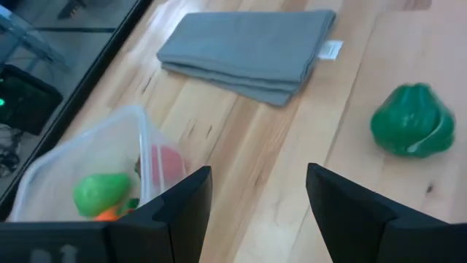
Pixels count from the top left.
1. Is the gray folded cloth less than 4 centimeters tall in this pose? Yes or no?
Yes.
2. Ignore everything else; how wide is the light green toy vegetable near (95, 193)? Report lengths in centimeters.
4.2
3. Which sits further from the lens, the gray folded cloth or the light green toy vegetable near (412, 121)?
gray folded cloth
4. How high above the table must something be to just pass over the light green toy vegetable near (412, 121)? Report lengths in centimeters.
4.0
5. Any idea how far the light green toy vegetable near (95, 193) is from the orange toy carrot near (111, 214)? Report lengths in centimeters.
3.1
